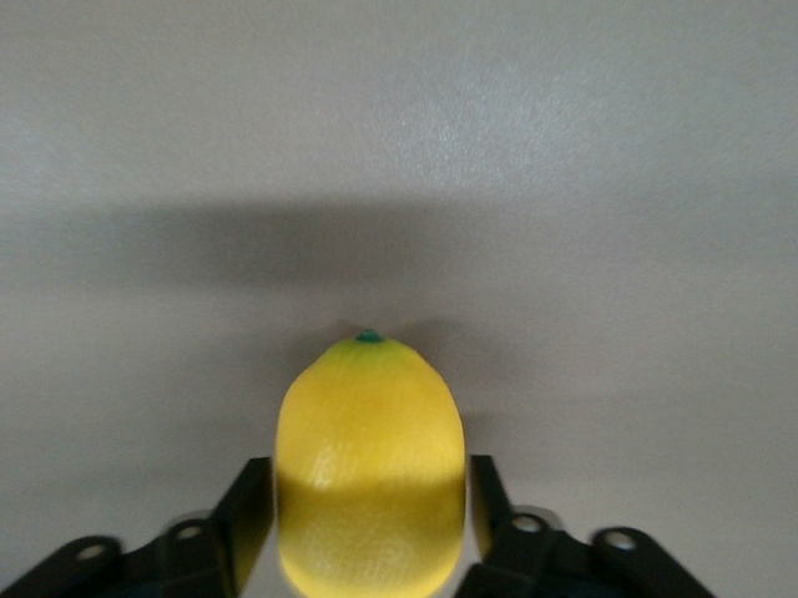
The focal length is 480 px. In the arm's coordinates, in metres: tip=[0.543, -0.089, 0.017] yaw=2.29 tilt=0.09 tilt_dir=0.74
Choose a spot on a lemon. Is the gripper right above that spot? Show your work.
Lemon: at (369, 455)
Going straight down, the gripper lands at: (370, 476)
Gap right in the picture ≈ 0.002 m
Gap up in the picture ≈ 0.028 m
Picture right, in the arm's axes = (cos(yaw), sin(yaw)) = (cos(2.29), sin(2.29)) = (-0.659, 0.752)
Picture up, in the arm's axes = (-sin(yaw), cos(yaw)) = (-0.752, -0.659)
Move = gap right · picture right + gap up · picture up = 0.002 · (-0.659, 0.752) + 0.028 · (-0.752, -0.659) = (-0.022, -0.017) m
Goal = tip + move = (0.543, -0.089) + (-0.022, -0.017) = (0.521, -0.106) m
Length of the move = √((-0.022)² + (-0.017)²) = 0.028 m
Lined up (within 0.02 m)? 0.028 ≥ 0.02, so no
